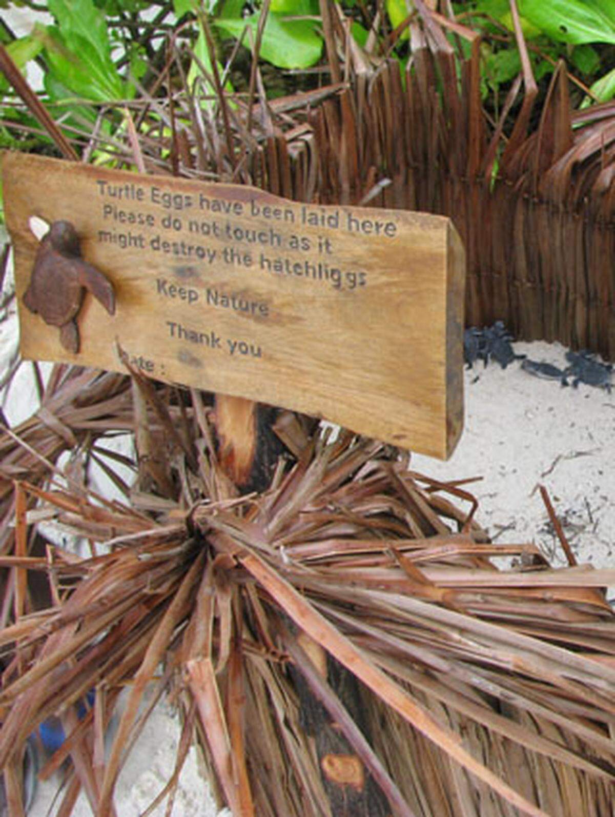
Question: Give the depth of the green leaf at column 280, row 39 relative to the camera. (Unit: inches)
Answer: Around 69.7 inches.

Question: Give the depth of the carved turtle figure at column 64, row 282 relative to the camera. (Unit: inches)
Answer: Around 47.5 inches.

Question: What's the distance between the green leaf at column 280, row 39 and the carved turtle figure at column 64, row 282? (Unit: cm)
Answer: Around 67.4 centimetres.

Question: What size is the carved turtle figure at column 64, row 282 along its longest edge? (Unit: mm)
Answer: Around 105 millimetres.

